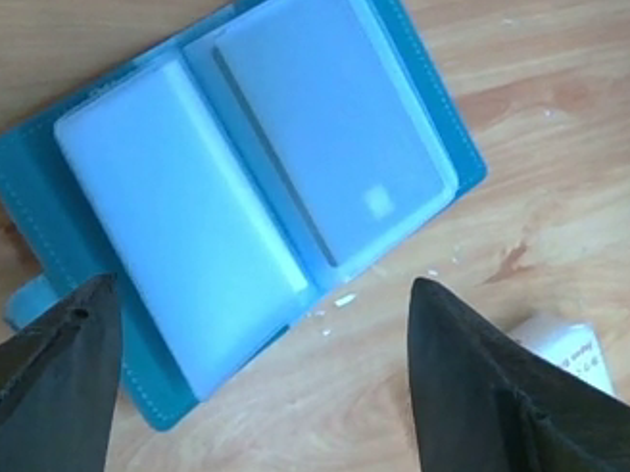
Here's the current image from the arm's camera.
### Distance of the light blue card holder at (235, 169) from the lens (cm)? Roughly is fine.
I'd estimate 27 cm.

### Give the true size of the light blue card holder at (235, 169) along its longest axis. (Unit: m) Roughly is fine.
I'd guess 0.17 m.

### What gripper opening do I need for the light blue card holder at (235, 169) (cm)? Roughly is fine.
Around 10 cm across.

